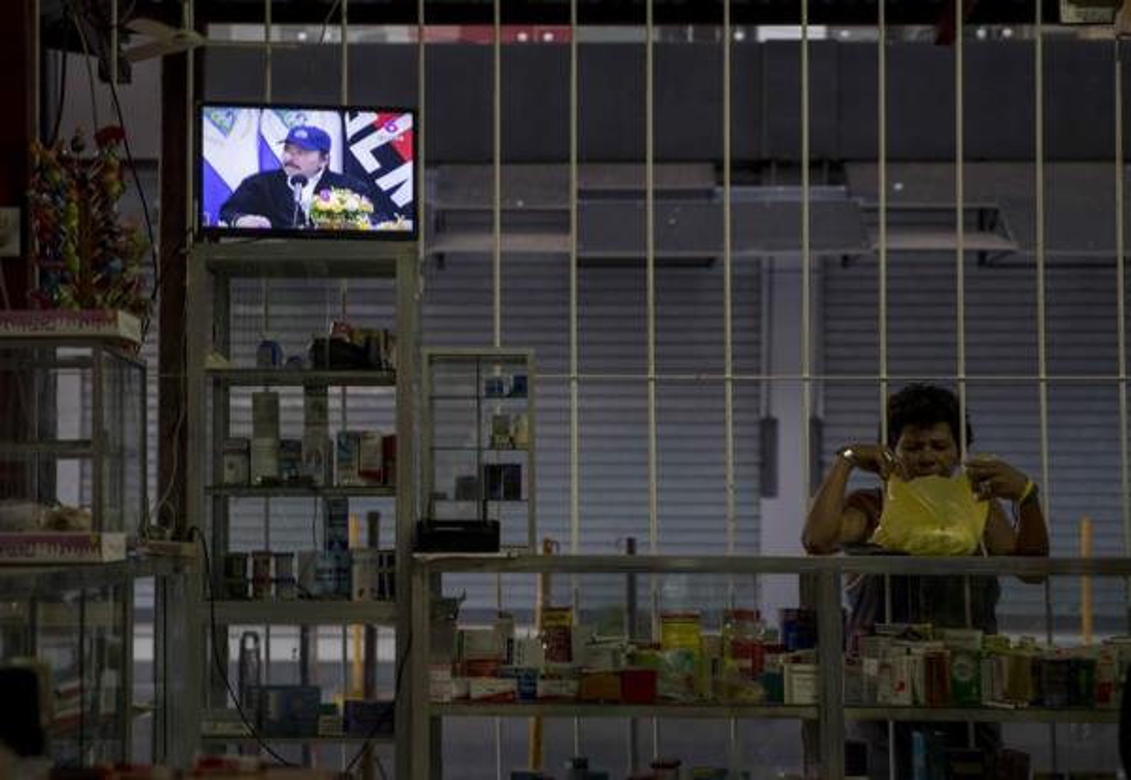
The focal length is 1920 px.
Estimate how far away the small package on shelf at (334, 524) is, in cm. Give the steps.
Endpoints: (335, 497), (335, 549)
Real span ≈ 16.5 cm
Span in pixels = 549 − 497 = 52 px
Distance from the camera = focal length × real span ÷ span in pixels = 1920 × 16.5 ÷ 52 = 609.2 cm
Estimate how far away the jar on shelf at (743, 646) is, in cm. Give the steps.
Endpoints: (749, 609), (752, 676)
Real span ≈ 19.9 cm
Span in pixels = √((752 − 749)² + (676 − 609)²) = 67 px
Distance from the camera = focal length × real span ÷ span in pixels = 1920 × 19.9 ÷ 67 = 570.3 cm
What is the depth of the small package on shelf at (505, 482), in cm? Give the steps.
Endpoints: (484, 482), (523, 482)
Real span ≈ 12.0 cm
Span in pixels = 523 − 484 = 39 px
Distance from the camera = focal length × real span ÷ span in pixels = 1920 × 12.0 ÷ 39 = 590.8 cm
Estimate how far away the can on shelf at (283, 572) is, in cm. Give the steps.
Endpoints: (283, 552), (286, 598)
Real span ≈ 14.6 cm
Span in pixels = √((286 − 283)² + (598 − 552)²) = 46 px
Distance from the camera = focal length × real span ÷ span in pixels = 1920 × 14.6 ÷ 46 = 609.4 cm
